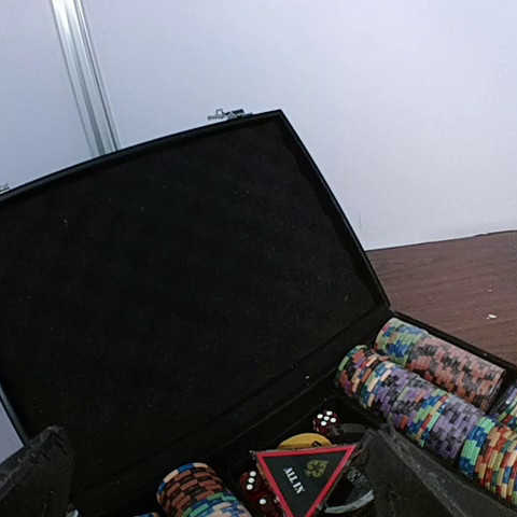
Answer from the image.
Operator: Left/right offset of the case lid at pixel (149, 290) with respect to the end effector? Roughly is fine.
Robot: 5 centimetres left to line up with the case lid at pixel (149, 290).
Operator: How far must the end effector move forward until its tips are level with the case lid at pixel (149, 290)? Roughly is fine.
Robot: 15 centimetres in the pointing direction.
